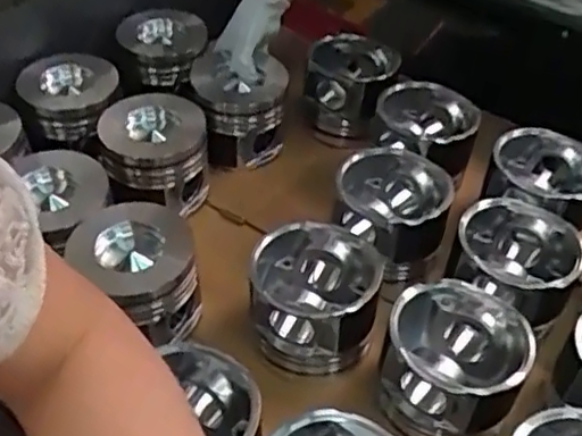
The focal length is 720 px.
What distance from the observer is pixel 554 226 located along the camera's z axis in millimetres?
691

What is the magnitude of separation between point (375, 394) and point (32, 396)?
13.23 inches

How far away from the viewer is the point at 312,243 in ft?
2.175

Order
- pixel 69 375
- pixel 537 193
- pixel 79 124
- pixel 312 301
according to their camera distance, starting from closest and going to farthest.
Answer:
1. pixel 69 375
2. pixel 312 301
3. pixel 537 193
4. pixel 79 124

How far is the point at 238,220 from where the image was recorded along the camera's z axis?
808 mm

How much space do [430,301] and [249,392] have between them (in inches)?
7.04

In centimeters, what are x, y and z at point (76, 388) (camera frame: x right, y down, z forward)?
(-10.3, 8.2, 34.6)

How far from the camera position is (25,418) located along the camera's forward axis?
358mm

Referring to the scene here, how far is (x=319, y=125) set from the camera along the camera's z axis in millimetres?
906

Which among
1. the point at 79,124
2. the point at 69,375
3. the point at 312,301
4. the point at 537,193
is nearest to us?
the point at 69,375

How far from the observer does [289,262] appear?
67.4cm

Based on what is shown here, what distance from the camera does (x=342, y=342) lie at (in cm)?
61.5

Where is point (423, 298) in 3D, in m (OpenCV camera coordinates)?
(0.113, 0.069, 0.625)

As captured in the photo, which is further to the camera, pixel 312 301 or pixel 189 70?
pixel 189 70

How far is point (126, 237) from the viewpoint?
0.656 metres

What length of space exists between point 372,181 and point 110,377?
1.540 ft

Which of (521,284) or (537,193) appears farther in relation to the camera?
(537,193)

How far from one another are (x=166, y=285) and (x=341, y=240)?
0.531ft

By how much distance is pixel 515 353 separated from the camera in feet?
1.971

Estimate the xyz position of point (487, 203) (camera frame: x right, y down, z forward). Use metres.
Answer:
(0.186, -0.014, 0.693)

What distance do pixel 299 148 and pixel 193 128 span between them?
18.2 centimetres

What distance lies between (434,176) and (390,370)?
227mm

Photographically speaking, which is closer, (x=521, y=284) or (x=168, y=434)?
(x=168, y=434)
